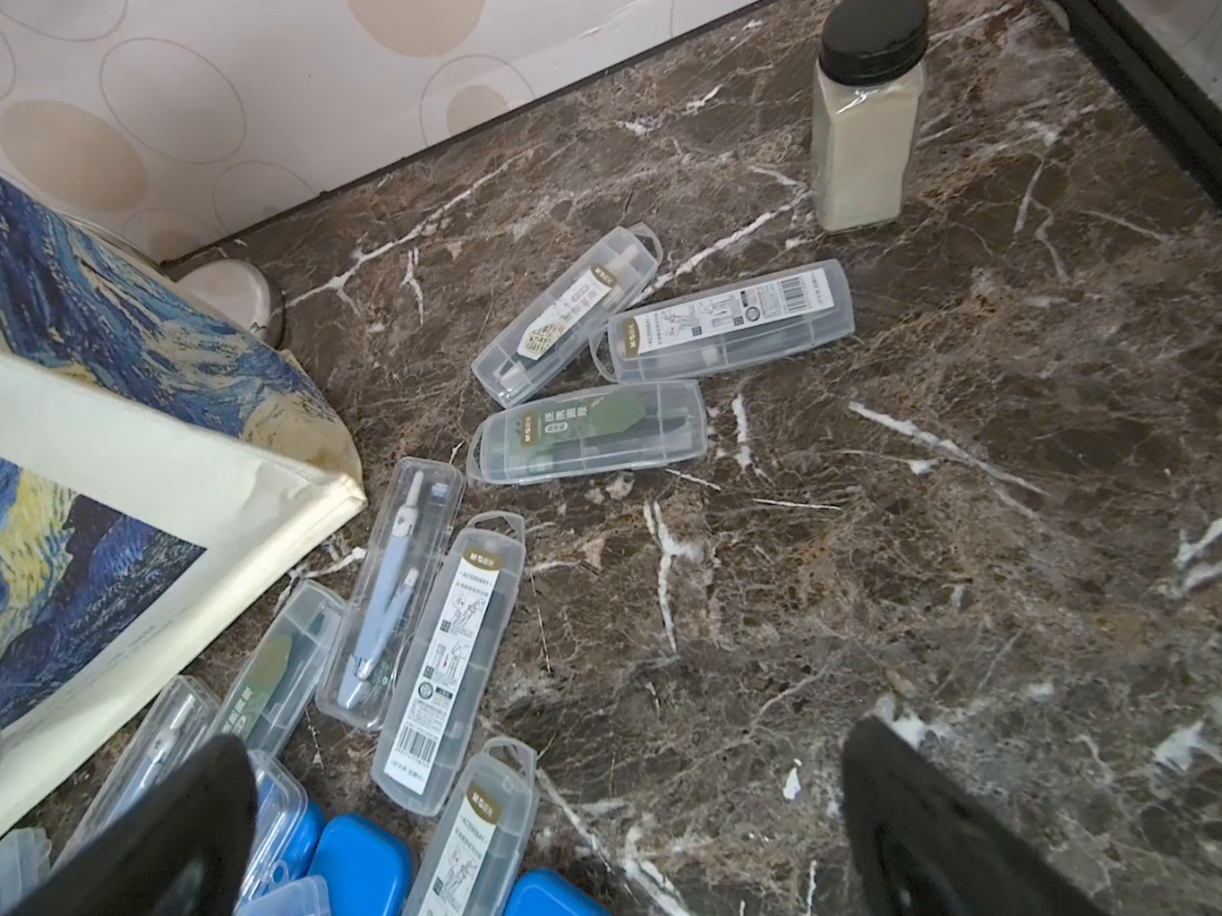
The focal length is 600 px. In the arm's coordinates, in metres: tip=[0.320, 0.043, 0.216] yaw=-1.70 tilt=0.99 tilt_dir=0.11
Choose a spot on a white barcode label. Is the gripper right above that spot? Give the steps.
White barcode label: at (437, 686)
Where the gripper would land: (708, 761)
Error right in the picture ≈ -0.128 m
Error up in the picture ≈ 0.030 m
Picture right, in the arm's axes = (cos(yaw), sin(yaw)) = (cos(-1.70), sin(-1.70)) = (-0.129, -0.992)
Picture up, in the arm's axes = (-sin(yaw), cos(yaw)) = (0.992, -0.129)
Move = error right * picture right + error up * picture up = -0.128 * (-0.129, -0.992) + 0.030 * (0.992, -0.129) = (0.046, 0.123) m
New position = tip + move = (0.320, 0.043) + (0.046, 0.123) = (0.366, 0.166) m
Length of the move = sqrt(0.046^2 + 0.123^2) = 0.131 m
Lined up (within 0.02 m)? 0.131 >= 0.02, so no
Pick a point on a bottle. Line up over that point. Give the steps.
Bottle: at (873, 48)
Where the gripper would land: (708, 761)
Error right in the picture ≈ 0.112 m
Error up in the picture ≈ 0.250 m
Picture right, in the arm's axes = (cos(yaw), sin(yaw)) = (cos(-1.70), sin(-1.70)) = (-0.129, -0.992)
Picture up, in the arm's axes = (-sin(yaw), cos(yaw)) = (0.992, -0.129)
Move = error right * picture right + error up * picture up = 0.112 * (-0.129, -0.992) + 0.250 * (0.992, -0.129) = (0.234, -0.143) m
New position = tip + move = (0.320, 0.043) + (0.234, -0.143) = (0.554, -0.100) m
Length of the move = sqrt(0.234^2 + (-0.143)^2) = 0.274 m
Already lined up (within 0.02 m)? 0.274 >= 0.02, so no
